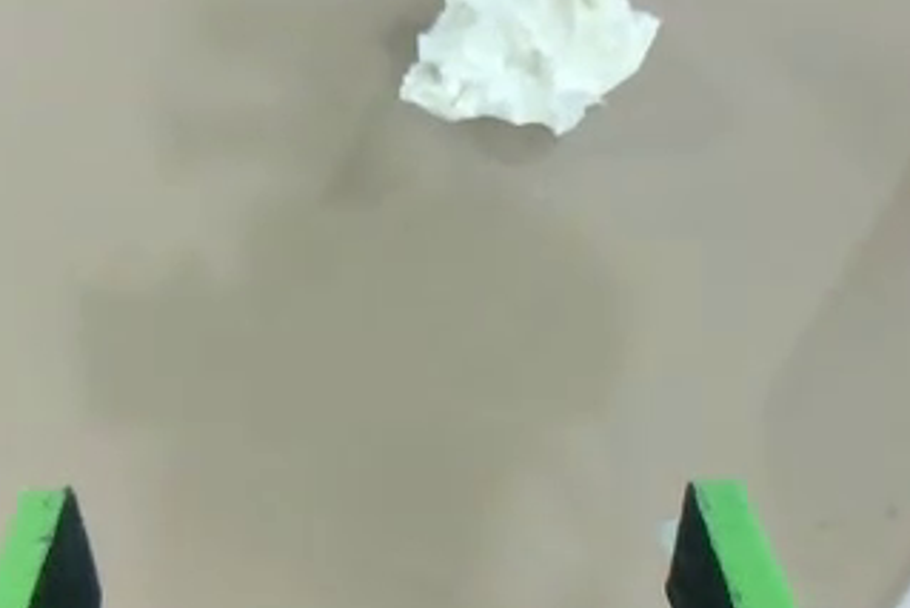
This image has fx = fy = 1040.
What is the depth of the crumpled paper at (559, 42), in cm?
28.3
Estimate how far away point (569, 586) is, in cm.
32.6
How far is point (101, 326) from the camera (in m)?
0.299
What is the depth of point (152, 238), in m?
0.296
